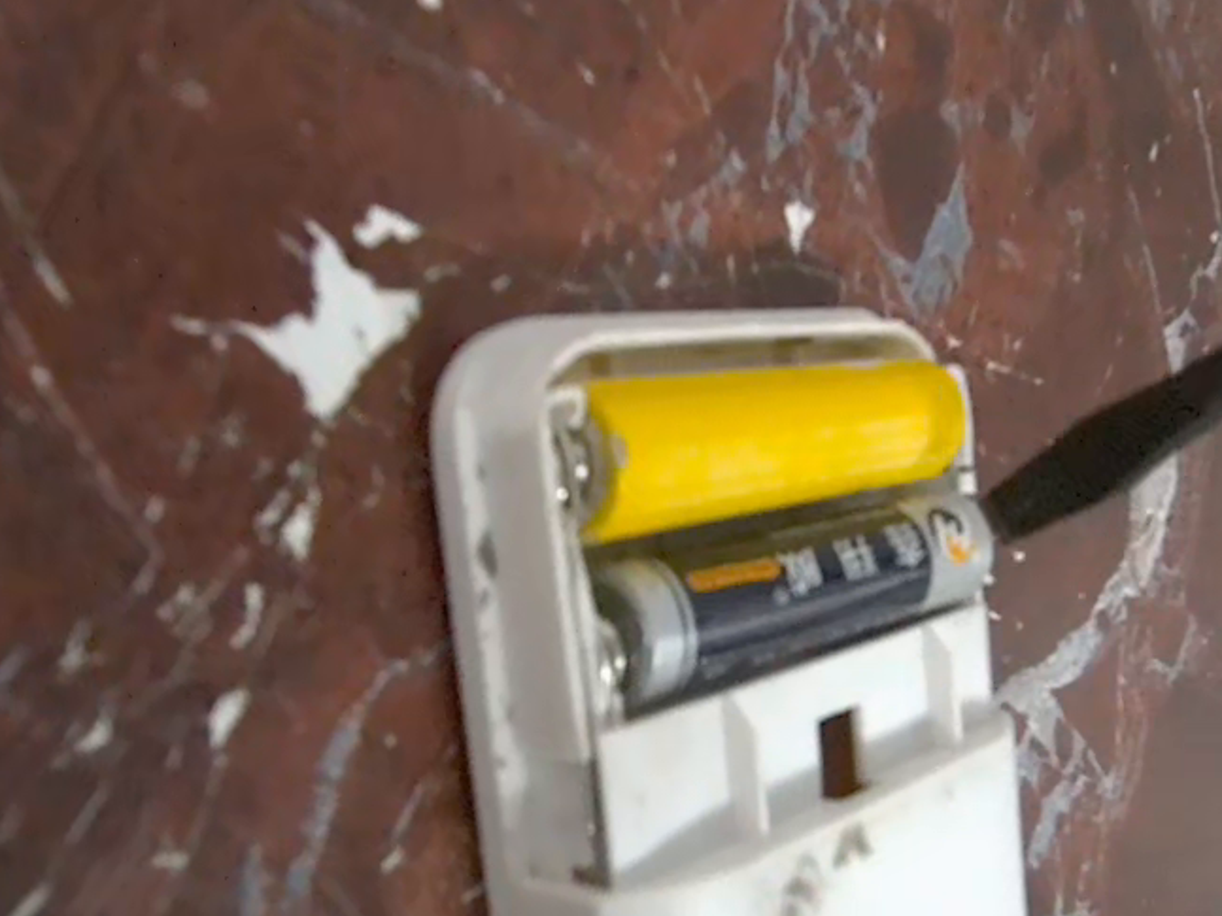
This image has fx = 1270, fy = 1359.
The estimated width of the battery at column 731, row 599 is 0.4 in.
